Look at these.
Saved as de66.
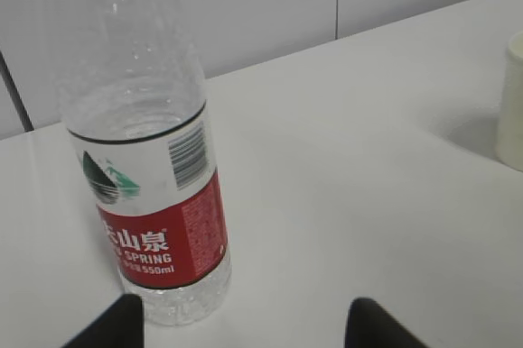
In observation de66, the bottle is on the left.
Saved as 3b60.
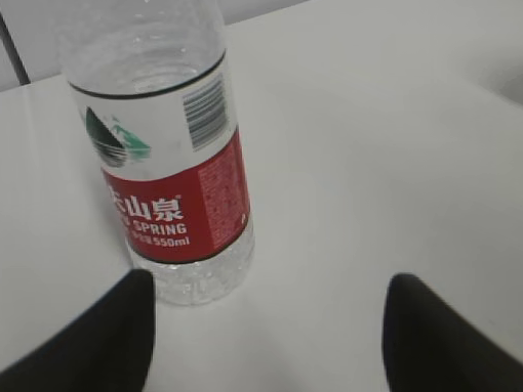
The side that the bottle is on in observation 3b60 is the left.
